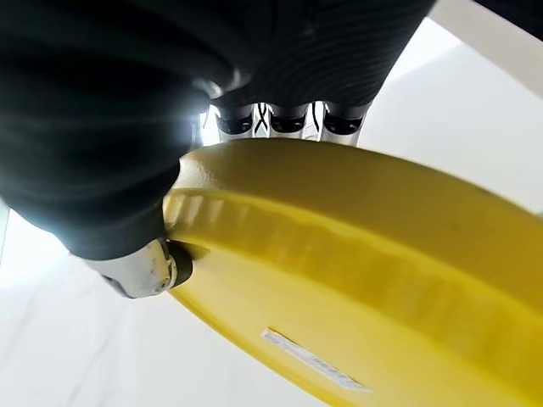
The distance from the camera to point [346, 252] is 7 centimetres.
Relative to the camera, point [435, 287] sits at a depth of 6 centimetres.
The segment joining point [240, 200] and point [316, 93] has a length of 4 centimetres.
From the camera, point [181, 255] is more distant than point [313, 64] by 5 centimetres.
The range from the camera to point [316, 93] is 8 centimetres.
The camera is separated from point [286, 199] by 7 centimetres.
